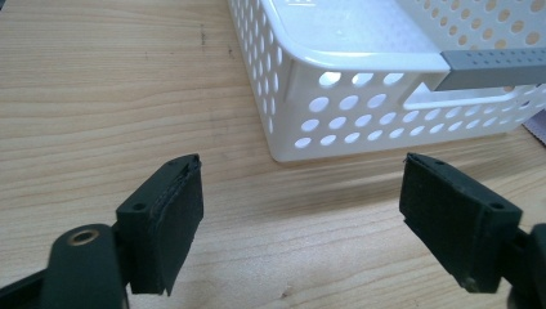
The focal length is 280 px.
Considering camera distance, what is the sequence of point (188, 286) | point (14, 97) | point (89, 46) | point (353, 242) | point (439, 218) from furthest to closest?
point (89, 46), point (14, 97), point (353, 242), point (188, 286), point (439, 218)

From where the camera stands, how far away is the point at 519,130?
21.8 cm

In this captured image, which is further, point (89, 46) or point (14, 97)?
point (89, 46)

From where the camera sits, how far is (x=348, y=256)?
142mm

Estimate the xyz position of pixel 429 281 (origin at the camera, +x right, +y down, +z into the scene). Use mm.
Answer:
(80, 65, 140)

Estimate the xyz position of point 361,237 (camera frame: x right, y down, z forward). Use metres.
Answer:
(0.048, 0.045, 0.149)

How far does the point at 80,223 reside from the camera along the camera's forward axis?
0.133m

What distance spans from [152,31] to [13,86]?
3.96 inches

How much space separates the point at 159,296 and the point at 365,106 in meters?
0.126

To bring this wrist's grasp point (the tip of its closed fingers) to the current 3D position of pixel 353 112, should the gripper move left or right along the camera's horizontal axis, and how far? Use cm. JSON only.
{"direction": "right", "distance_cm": 2.9}

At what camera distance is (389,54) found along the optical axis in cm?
10.6

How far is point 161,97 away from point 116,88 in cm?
3.1

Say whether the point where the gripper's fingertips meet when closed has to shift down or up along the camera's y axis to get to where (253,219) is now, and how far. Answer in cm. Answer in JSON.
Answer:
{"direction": "down", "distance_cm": 2.8}

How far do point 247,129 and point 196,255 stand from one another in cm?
8.2

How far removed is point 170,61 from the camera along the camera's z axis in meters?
0.207

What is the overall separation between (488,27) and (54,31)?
338mm

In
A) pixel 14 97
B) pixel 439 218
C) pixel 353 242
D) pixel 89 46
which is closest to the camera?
pixel 439 218

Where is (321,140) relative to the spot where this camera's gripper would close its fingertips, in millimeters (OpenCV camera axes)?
(16, -14, 39)

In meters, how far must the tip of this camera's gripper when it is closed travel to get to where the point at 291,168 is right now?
0.055

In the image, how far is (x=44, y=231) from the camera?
0.128 m

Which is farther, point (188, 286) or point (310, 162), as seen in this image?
point (310, 162)

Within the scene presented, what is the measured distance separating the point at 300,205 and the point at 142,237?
0.337ft

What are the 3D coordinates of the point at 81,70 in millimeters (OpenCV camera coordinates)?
(-130, -57, 189)

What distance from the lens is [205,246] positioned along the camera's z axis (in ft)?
0.442

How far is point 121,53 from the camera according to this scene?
204mm

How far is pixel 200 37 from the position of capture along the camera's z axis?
0.748 ft

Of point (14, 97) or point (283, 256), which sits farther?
point (14, 97)
